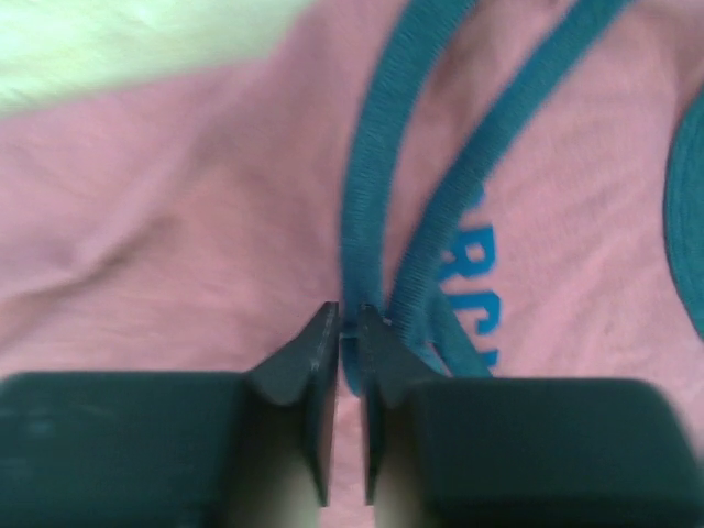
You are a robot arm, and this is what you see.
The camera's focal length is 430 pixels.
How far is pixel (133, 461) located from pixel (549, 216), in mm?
Approx. 164 millimetres.
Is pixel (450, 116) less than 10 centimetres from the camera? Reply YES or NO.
NO.
